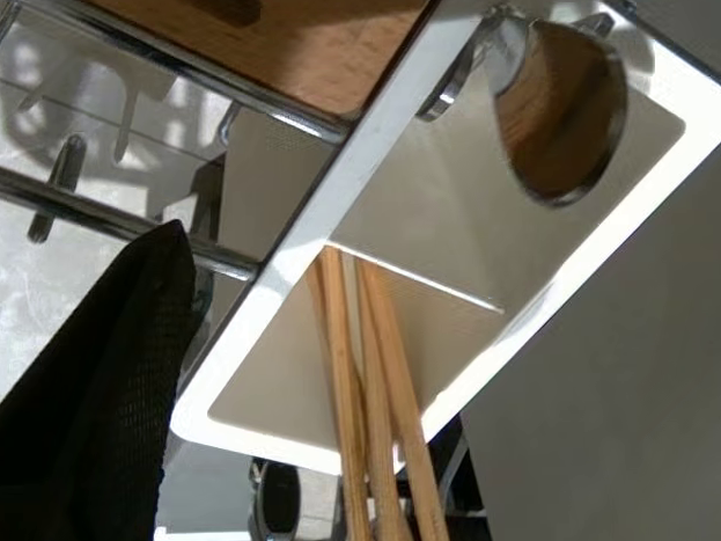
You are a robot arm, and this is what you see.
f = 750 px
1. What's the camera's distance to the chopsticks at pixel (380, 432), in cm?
Roughly 22.9 centimetres from the viewpoint.
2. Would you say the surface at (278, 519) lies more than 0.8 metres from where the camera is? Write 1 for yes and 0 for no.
0
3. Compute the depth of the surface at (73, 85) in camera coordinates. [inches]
Its depth is about 31.2 inches.
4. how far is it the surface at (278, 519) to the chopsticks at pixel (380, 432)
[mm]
That's roughly 287 millimetres.
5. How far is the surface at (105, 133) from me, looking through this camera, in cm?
Roughly 82.8 centimetres.
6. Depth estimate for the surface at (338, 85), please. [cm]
16.0 centimetres from the camera.
